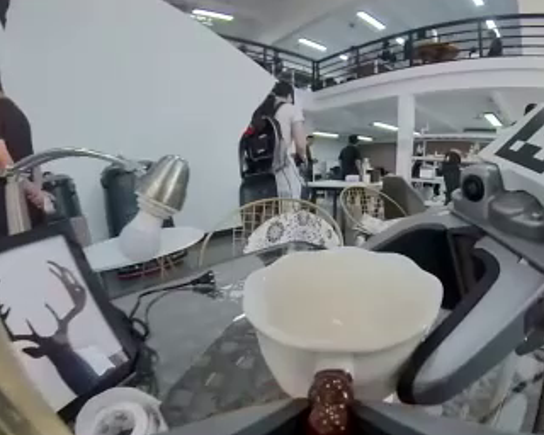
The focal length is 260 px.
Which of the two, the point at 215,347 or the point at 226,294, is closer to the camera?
the point at 215,347

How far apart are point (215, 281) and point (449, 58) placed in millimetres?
5107

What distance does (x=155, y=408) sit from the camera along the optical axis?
177 mm

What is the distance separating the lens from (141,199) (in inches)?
11.14

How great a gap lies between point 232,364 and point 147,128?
2.94 metres

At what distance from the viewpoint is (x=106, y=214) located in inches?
89.27

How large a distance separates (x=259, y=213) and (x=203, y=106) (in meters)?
2.39

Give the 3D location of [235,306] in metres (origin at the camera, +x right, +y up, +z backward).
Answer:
(-0.063, -0.143, -0.405)

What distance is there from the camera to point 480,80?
114.12 inches

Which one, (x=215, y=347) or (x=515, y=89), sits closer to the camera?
(x=215, y=347)

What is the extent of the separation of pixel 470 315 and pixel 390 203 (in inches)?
74.58

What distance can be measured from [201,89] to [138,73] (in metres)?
0.71

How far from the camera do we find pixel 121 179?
213.2 centimetres

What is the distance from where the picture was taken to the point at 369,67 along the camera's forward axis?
15.031 feet

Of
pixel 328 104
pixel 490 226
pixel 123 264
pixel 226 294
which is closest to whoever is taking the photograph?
pixel 490 226

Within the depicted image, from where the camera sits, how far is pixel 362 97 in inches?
175.26

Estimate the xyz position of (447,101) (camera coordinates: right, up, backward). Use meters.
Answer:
(2.850, 2.138, -3.676)

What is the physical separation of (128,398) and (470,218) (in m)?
0.30

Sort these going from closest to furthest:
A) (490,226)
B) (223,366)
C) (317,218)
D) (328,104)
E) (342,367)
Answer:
(342,367)
(490,226)
(223,366)
(317,218)
(328,104)

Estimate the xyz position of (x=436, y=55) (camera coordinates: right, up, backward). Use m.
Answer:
(2.601, 2.935, -3.608)

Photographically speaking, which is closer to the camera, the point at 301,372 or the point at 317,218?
the point at 301,372

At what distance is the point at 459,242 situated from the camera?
139 mm

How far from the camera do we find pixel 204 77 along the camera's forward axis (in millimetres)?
2968
